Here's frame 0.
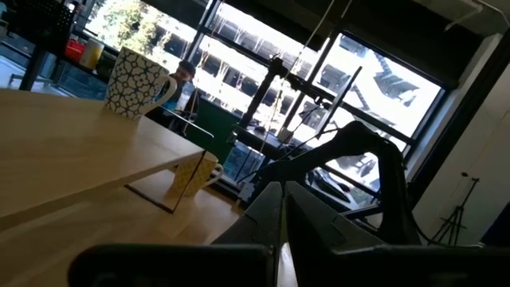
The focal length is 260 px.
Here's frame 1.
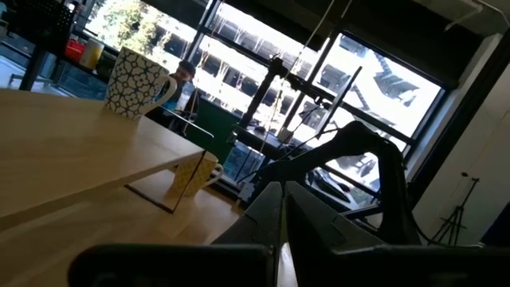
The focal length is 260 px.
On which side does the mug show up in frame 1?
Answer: left
